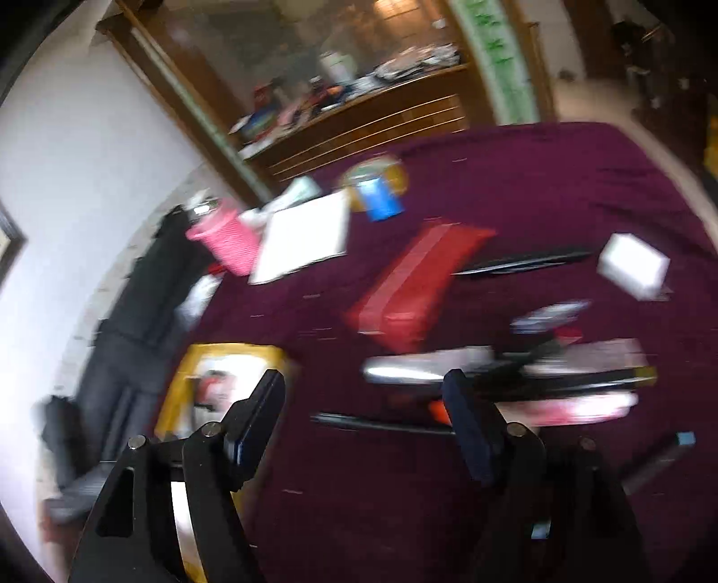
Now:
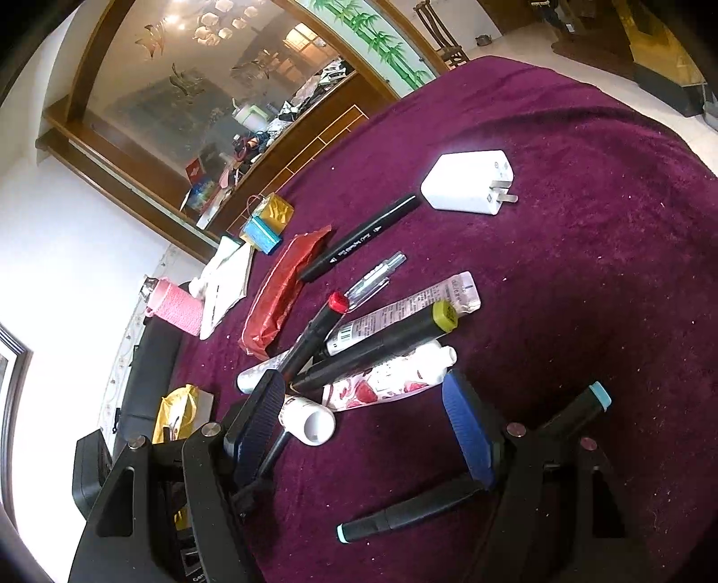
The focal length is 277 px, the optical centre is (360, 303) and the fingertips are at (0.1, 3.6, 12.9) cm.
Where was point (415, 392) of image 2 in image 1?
[598, 420]
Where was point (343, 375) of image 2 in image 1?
[544, 397]
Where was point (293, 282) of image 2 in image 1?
[449, 275]
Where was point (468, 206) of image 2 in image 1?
[626, 283]
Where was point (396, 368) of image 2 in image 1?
[593, 402]
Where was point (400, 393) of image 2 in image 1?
[592, 420]
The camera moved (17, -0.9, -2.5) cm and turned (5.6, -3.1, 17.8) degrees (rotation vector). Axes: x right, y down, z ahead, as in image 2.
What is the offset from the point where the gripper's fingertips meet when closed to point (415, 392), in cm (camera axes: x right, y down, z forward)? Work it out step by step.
Match in image 1: (598, 420)
Lens distortion: too large to triangulate
Depth by eye ≈ 14.0 cm
Right of the camera ≈ 2.9 cm
Down from the camera ≈ 4.7 cm
Offset = (right, down, depth) − fingertips = (2.9, 4.7, 14.0) − (0.1, 3.6, 12.9) = (2.8, 1.1, 1.1) cm
Would closing now pinch that exact spot? maybe
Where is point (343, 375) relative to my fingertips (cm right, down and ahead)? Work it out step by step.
Match in image 1: (544, 397)
Lens distortion: too large to triangulate
Depth by eye ≈ 16.4 cm
Right of the camera = (x − centre x) × depth ÷ focal length = (343 − 360) × 16.4 ÷ 277 = -1.0 cm
Down from the camera = (y − centre y) × depth ÷ focal length = (375 − 303) × 16.4 ÷ 277 = 4.3 cm
Offset = (right, down, depth) − fingertips = (-1.0, 4.3, 16.4) − (0.1, 3.6, 12.9) = (-1.1, 0.7, 3.5) cm
Would closing now pinch that exact spot? no
